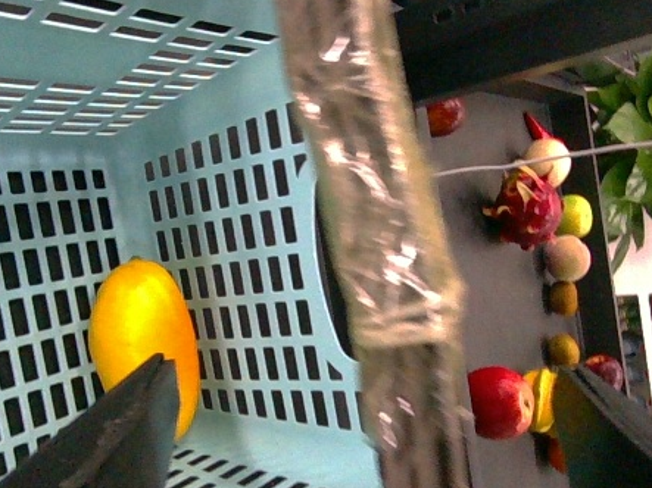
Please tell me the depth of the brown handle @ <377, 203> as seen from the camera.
approx. 82 millimetres
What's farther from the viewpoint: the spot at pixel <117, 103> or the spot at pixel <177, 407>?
the spot at pixel <117, 103>
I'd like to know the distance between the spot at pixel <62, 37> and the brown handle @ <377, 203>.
approx. 201 millimetres
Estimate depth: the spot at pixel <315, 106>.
approx. 85 millimetres
